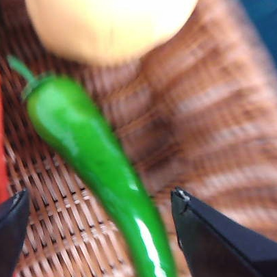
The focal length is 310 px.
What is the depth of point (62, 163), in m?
0.19
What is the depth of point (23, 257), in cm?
17.9
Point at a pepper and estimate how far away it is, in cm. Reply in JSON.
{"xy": [94, 167], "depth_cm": 15.8}
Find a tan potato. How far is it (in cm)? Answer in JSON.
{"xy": [113, 9], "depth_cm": 14.0}
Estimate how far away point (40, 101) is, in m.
0.16
